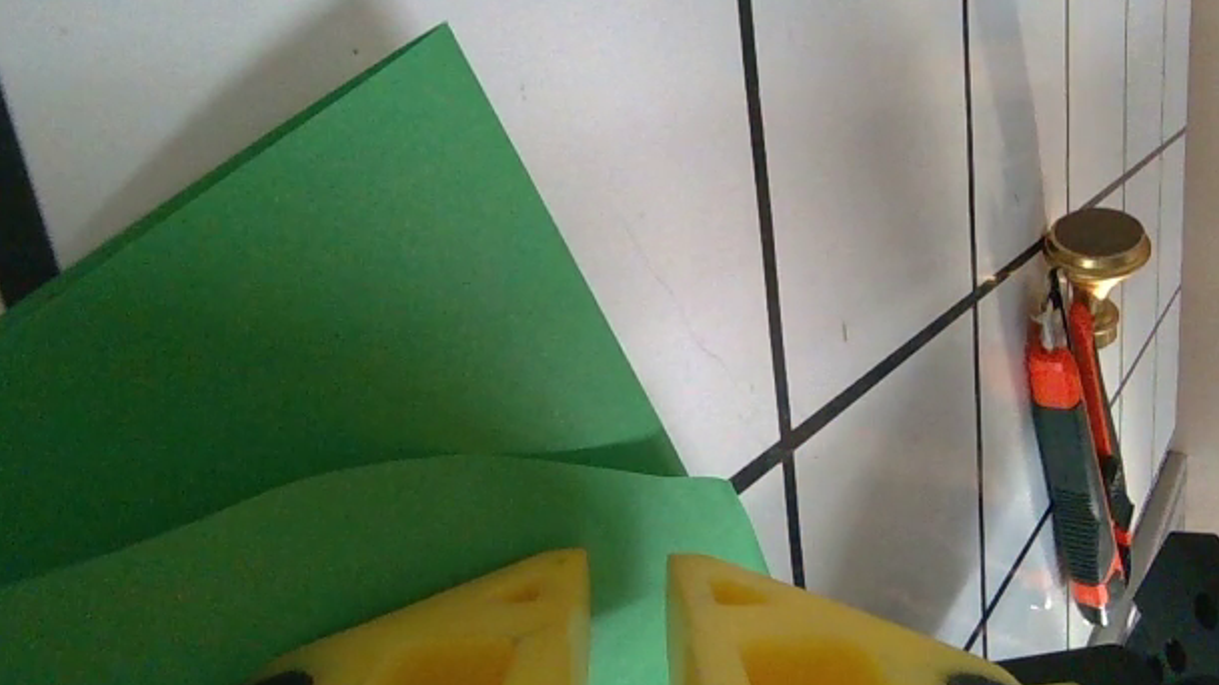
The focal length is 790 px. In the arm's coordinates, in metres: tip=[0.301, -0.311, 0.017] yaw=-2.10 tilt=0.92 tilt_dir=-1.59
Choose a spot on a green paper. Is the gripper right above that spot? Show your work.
Green paper: at (109, 649)
Spot straight below the gripper: (597, 582)
Gap right in the image ~ -0.053 m
Gap up in the image ~ 0.012 m (measured parallel to the ground, though from here the point appears below the landing spot)
Image right, in the arm's axes = (cos(yaw), sin(yaw)) = (cos(-2.10), sin(-2.10)) = (-0.505, -0.863)
Image up, in the arm's axes = (-sin(yaw), cos(yaw)) = (0.863, -0.505)
Move = gap right * image right + gap up * image up = -0.053 * (-0.505, -0.863) + 0.012 * (0.863, -0.505) = (0.037, 0.040) m
Target = tip + move = (0.301, -0.311) + (0.037, 0.040) = (0.338, -0.271) m
Distance to move = sqrt(0.037**2 + 0.040**2) = 0.054 m
Lined up (within 0.02 m)? 0.054 >= 0.02, so no
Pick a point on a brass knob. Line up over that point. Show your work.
Brass knob: at (1097, 247)
Spot straight below the gripper: (597, 582)
Gap right in the image ~ 0.211 m
Gap up in the image ~ 0.041 m
Image right, in the arm's axes = (cos(yaw), sin(yaw)) = (cos(-2.10), sin(-2.10)) = (-0.505, -0.863)
Image up, in the arm's axes = (-sin(yaw), cos(yaw)) = (0.863, -0.505)
Move = gap right * image right + gap up * image up = 0.211 * (-0.505, -0.863) + 0.041 * (0.863, -0.505) = (-0.071, -0.203) m
Target = tip + move = (0.301, -0.311) + (-0.071, -0.203) = (0.230, -0.514) m
Distance to move = sqrt((-0.071)**2 + (-0.203)**2) = 0.215 m
Lined up to begin with (within 0.02 m)? 0.215 >= 0.02, so no
